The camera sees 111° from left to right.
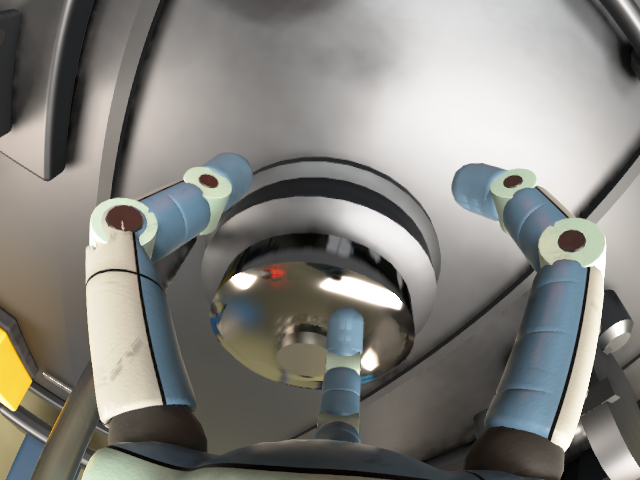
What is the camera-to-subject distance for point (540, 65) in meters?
0.179

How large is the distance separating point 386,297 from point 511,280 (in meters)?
0.179

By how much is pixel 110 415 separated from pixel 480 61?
256 millimetres

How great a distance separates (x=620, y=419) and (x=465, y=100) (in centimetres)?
31.5

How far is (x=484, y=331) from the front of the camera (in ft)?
1.130

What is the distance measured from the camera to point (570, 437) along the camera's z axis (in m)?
0.038

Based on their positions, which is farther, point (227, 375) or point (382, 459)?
point (227, 375)

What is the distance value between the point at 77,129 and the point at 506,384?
13.80 inches

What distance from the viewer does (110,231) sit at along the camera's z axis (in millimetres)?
65

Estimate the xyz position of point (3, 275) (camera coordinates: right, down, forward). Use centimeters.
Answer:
(-58.2, 6.5, 40.8)

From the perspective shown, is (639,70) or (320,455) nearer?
(320,455)

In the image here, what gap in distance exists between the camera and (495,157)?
22.7cm

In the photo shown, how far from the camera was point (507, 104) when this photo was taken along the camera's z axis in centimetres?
20.1

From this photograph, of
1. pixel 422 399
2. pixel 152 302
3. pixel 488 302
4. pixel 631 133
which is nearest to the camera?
pixel 152 302

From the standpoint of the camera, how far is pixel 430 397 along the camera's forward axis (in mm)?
444

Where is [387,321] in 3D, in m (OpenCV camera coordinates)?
(0.045, 0.054, 0.211)

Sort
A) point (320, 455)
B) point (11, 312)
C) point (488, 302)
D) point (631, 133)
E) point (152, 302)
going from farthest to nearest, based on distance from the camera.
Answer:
point (11, 312) > point (488, 302) > point (631, 133) > point (152, 302) > point (320, 455)

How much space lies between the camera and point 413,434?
1.767 ft

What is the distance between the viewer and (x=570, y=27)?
155 mm

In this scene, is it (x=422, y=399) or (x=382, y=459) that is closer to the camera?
(x=382, y=459)

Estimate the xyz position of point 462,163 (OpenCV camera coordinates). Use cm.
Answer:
(10.9, -5.9, 23.4)

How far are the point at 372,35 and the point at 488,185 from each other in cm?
14.9

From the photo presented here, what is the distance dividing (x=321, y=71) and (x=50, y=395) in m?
1.233
